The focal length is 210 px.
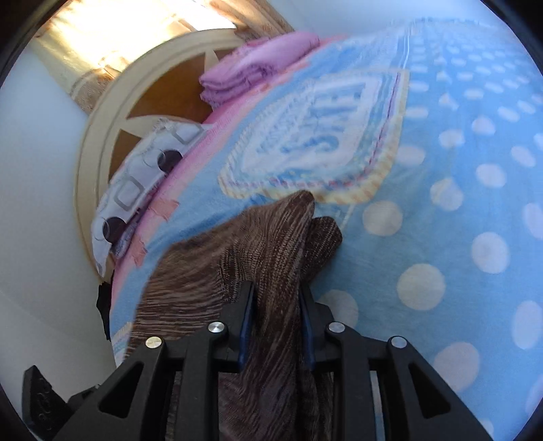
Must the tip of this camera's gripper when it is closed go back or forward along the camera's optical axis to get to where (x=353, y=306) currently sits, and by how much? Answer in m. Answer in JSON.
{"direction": "back", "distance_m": 0.020}

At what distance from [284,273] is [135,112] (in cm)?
102.5

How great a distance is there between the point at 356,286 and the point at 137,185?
0.627m

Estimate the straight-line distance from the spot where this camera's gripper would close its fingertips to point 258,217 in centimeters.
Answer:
4.8

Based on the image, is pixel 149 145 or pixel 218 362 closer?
pixel 218 362

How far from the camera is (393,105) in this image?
0.570 ft

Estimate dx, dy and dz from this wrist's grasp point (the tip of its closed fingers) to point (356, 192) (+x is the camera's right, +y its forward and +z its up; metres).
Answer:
(0.063, 0.021, 0.068)

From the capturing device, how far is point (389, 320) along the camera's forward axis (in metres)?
0.093

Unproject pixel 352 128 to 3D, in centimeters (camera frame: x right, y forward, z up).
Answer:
(8.6, 19.4, 11.4)

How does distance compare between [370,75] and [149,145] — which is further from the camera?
[149,145]

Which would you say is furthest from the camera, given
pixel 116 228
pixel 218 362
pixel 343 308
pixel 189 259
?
pixel 116 228

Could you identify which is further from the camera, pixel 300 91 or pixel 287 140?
pixel 300 91

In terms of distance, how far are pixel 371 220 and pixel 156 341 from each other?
0.139 m

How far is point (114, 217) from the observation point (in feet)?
1.557

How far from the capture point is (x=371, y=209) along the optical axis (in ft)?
0.442

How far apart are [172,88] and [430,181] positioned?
43.10 inches

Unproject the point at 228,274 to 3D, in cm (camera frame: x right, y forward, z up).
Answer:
(-2.9, 12.9, -2.7)

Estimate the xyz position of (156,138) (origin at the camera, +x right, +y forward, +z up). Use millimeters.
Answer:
(-374, 541, 304)

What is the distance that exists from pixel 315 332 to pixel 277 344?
23 millimetres

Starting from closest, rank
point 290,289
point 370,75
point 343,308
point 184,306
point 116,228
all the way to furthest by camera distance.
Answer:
point 290,289 < point 343,308 < point 184,306 < point 370,75 < point 116,228

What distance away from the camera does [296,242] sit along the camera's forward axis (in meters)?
0.102

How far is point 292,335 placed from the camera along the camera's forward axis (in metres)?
0.084

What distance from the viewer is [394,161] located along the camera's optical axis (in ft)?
0.466

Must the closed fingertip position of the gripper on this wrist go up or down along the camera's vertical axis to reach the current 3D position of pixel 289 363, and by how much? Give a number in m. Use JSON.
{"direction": "down", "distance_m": 0.022}

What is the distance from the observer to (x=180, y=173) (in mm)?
496

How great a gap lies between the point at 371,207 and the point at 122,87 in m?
1.089

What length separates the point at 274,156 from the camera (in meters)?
0.258
